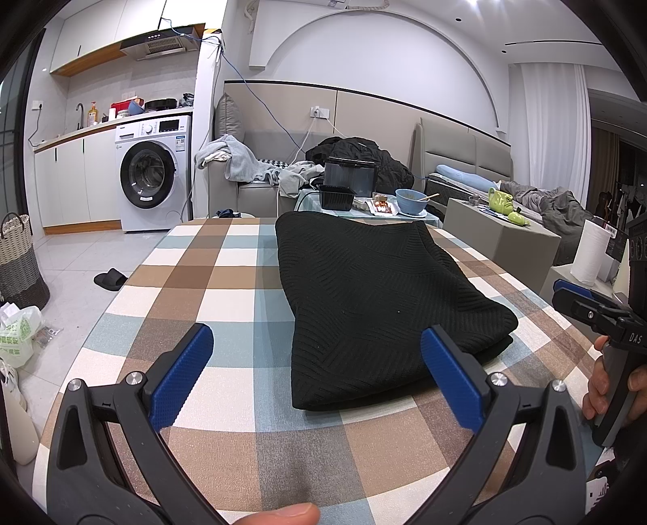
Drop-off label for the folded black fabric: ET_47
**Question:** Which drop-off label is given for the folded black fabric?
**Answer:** ET_47

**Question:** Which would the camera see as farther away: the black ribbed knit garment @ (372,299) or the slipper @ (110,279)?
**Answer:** The slipper

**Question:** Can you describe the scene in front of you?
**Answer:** You're facing a table with a checked cover and a folded black fabric item on it, with gripper jaws in the foreground. Behind it is a living area with a grey sofa holding piled clothes. A kitchen counter with a front-loading washing machine is on the left.

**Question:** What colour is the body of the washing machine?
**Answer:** The washing machine's body is white.

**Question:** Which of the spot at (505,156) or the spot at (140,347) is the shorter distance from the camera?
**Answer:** The spot at (140,347)

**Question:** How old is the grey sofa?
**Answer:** Can't tell from the photo.

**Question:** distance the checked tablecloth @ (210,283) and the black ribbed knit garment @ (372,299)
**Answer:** 212 mm

